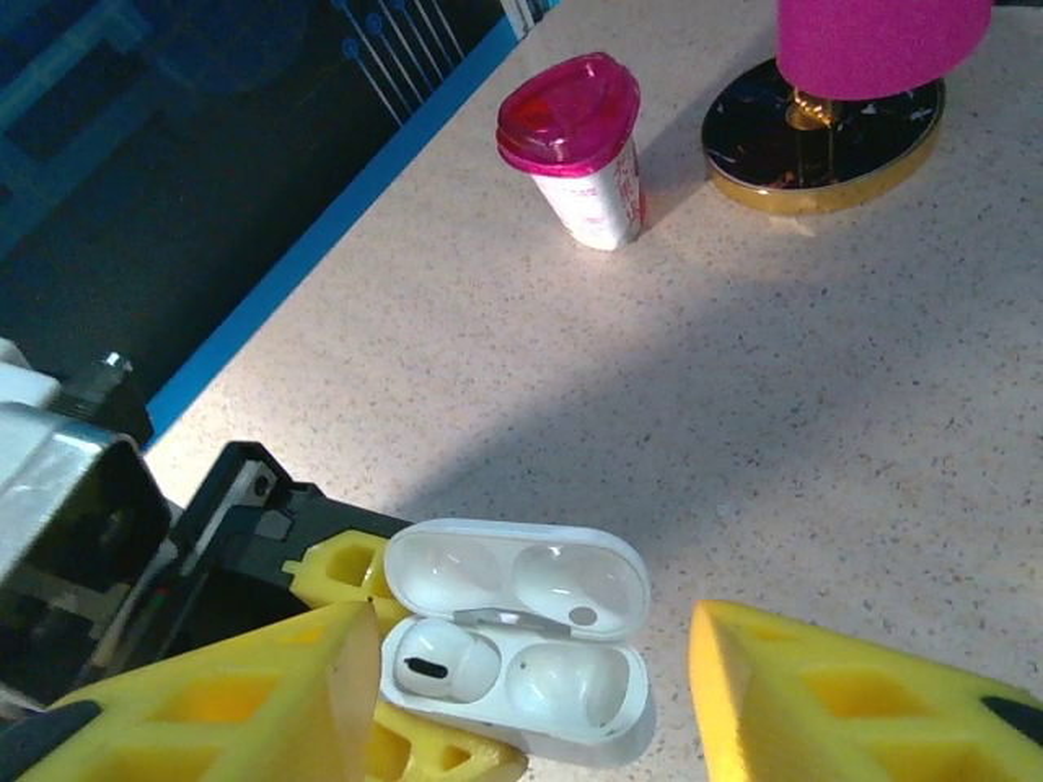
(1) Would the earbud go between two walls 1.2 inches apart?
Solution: Yes
